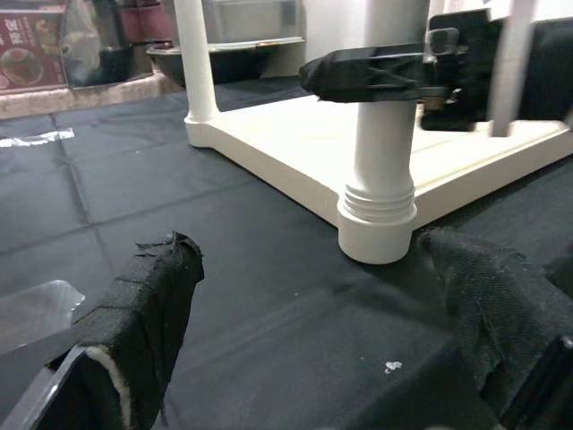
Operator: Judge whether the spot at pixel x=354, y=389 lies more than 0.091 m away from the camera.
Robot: yes
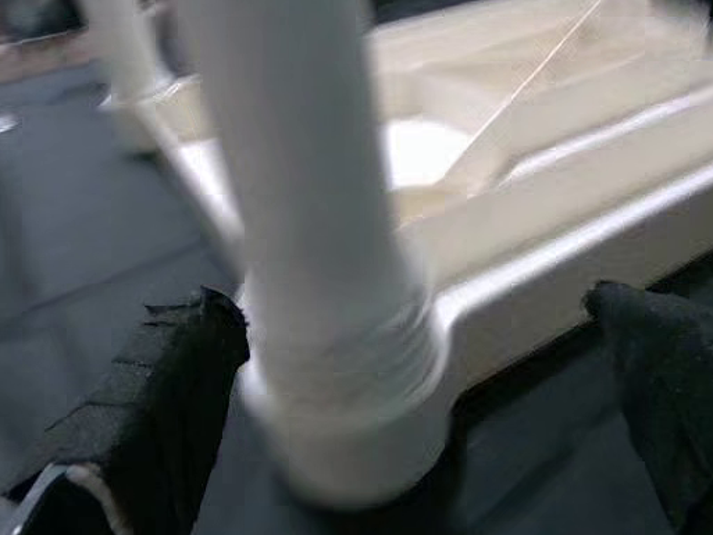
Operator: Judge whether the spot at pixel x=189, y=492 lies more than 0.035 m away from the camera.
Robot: yes
